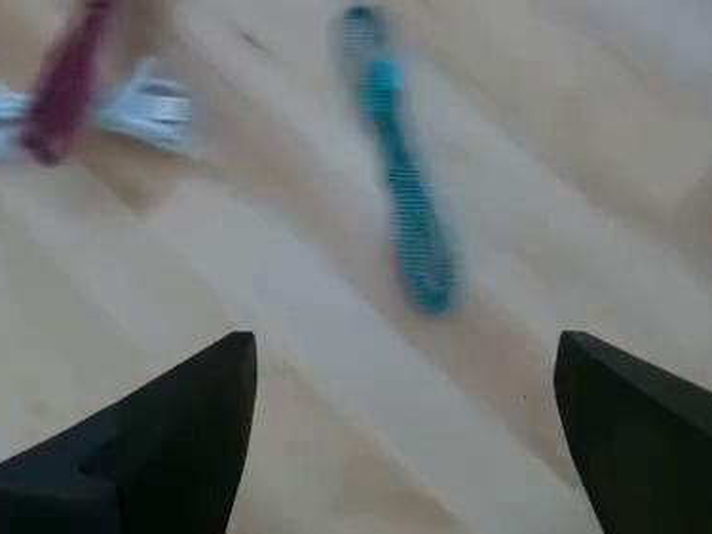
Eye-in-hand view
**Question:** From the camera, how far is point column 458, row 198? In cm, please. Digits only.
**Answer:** 30.1

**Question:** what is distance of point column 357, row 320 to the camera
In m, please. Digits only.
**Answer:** 0.290

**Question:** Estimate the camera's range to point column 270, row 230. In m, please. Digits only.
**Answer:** 0.297

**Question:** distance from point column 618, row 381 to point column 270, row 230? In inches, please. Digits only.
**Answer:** 9.0

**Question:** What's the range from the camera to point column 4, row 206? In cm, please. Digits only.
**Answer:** 29.6

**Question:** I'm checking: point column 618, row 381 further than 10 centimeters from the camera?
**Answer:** nope

